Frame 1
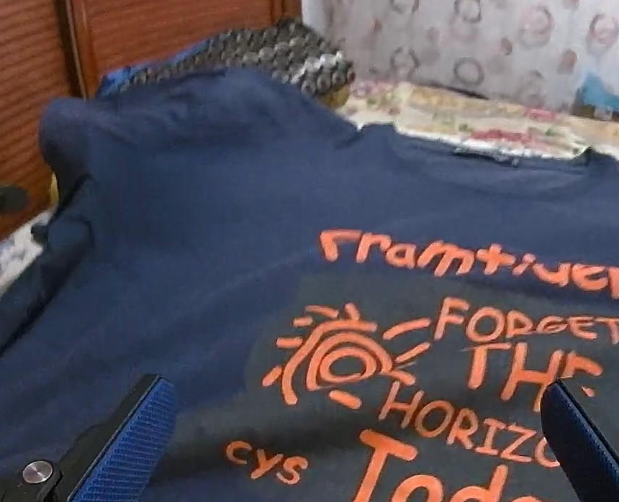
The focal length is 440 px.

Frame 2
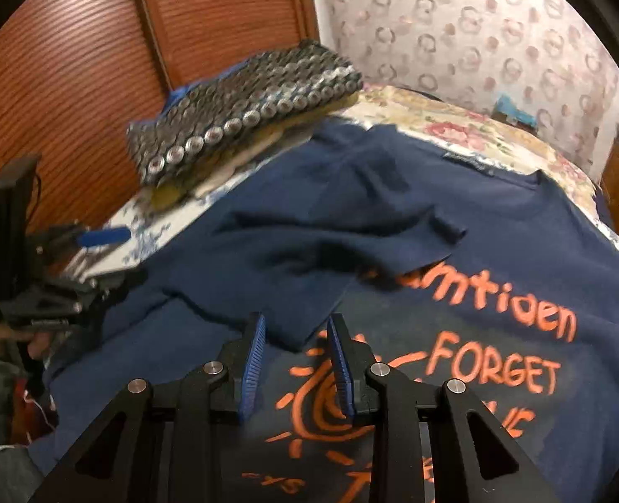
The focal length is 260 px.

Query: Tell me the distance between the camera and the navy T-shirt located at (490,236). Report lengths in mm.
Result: ~170mm.
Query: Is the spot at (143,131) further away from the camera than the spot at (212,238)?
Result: Yes.
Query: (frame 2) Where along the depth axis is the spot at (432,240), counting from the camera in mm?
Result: ~164mm.
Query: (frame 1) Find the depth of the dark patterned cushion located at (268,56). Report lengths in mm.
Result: ~432mm.
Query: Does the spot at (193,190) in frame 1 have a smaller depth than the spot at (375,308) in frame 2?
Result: No.
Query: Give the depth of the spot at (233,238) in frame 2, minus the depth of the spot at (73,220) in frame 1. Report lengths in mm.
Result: -80mm.
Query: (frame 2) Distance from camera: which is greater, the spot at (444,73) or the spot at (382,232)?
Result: The spot at (444,73).
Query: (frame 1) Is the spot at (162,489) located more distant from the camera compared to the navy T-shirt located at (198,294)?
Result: No.
